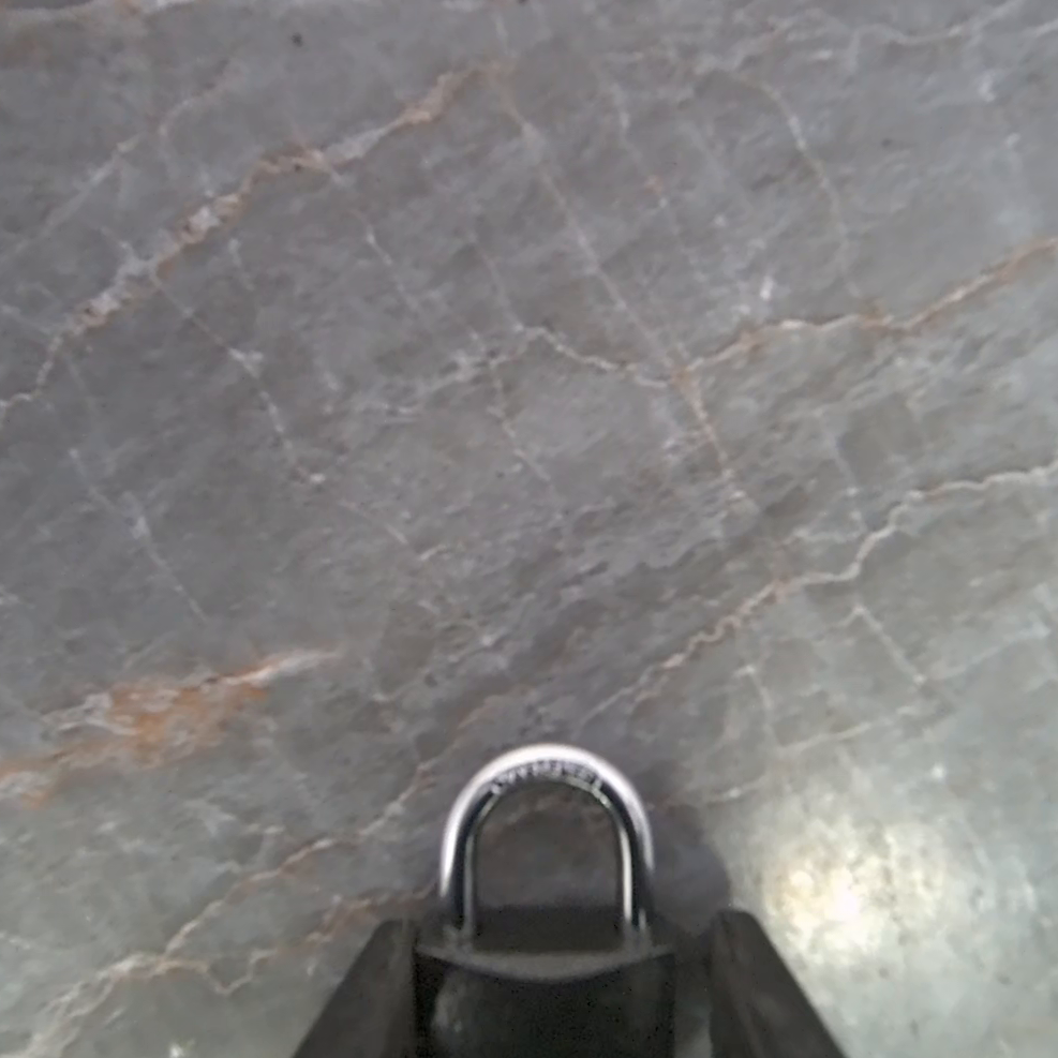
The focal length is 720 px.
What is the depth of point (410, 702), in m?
0.096
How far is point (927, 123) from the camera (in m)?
0.089
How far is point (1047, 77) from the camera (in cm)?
8.8
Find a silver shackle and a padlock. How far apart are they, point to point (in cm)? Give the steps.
Silver shackle: at (554, 764), depth ≈ 9.6 cm
Padlock: at (540, 983), depth ≈ 8.5 cm
Difference across the image ≈ 2.1 cm
Depth difference = 9.6 - 8.5 = 1.1 cm
Straight-line distance = √(difference across the image² + depth difference²) = √(2.1² + 1.1²) = 2.4 cm
